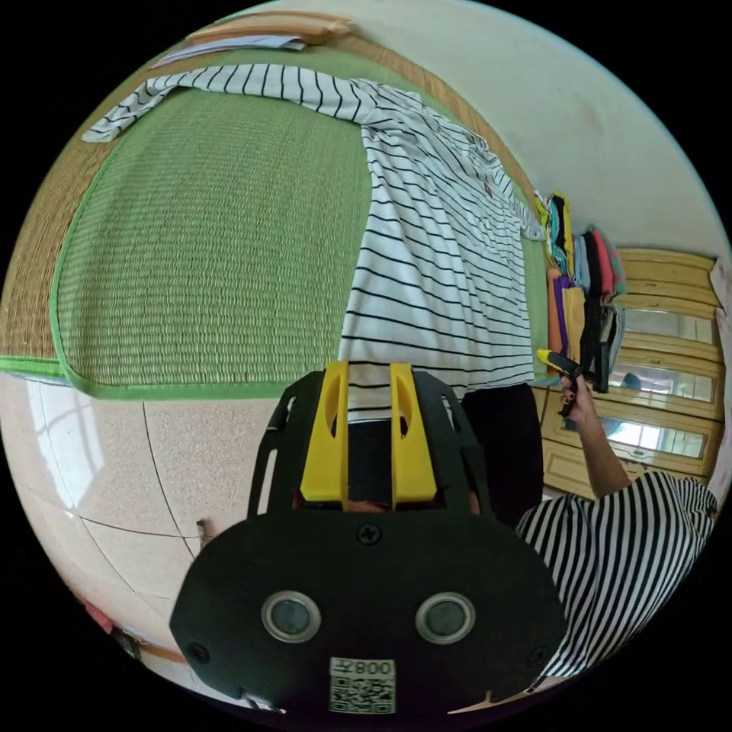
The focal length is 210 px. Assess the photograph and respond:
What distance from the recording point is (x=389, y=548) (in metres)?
0.043

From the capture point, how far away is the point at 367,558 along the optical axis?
0.136 feet

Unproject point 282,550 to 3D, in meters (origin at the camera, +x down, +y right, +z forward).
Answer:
(0.046, -0.023, 0.042)

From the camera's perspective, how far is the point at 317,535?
46 mm

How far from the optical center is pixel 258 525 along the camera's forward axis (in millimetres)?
46

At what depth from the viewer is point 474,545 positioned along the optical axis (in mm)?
42

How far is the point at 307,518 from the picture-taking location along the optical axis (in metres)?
0.049

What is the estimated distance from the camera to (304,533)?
1.82 inches

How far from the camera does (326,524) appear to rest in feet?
0.159

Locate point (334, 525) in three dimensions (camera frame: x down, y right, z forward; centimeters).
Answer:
(4.1, -0.9, 4.8)

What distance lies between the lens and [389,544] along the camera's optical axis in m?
0.044
